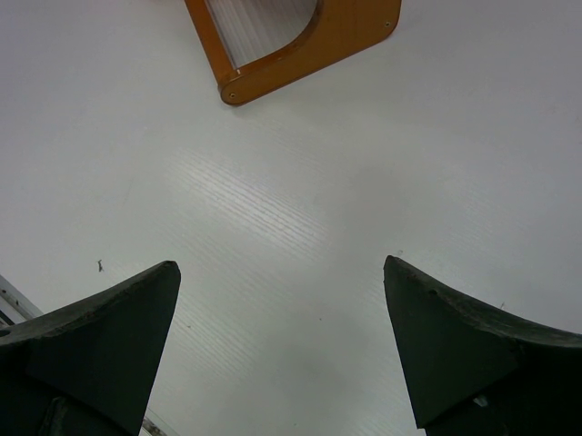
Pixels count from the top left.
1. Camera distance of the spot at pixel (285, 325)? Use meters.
0.314
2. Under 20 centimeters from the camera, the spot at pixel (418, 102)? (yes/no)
No
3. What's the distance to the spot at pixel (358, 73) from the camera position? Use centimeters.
36.1
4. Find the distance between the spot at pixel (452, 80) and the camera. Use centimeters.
34.3
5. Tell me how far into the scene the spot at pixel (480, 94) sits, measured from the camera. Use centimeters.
33.5
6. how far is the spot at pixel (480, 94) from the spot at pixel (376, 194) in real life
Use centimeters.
13.9
